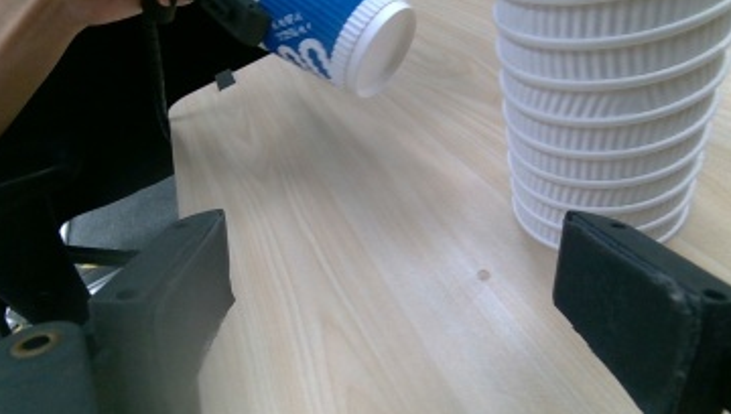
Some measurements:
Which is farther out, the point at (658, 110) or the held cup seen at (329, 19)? the held cup seen at (329, 19)
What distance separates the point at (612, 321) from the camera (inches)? 3.3 inches
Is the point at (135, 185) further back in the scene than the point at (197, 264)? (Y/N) Y
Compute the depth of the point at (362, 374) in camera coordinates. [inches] 7.7 inches
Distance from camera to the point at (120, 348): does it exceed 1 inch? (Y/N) Y
